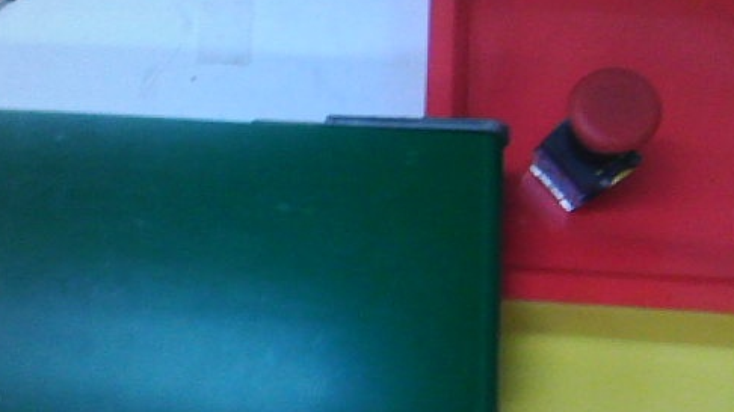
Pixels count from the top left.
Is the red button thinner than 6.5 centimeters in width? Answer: yes
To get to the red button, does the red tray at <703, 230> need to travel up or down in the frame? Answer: up
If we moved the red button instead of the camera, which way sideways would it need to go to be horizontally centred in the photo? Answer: left
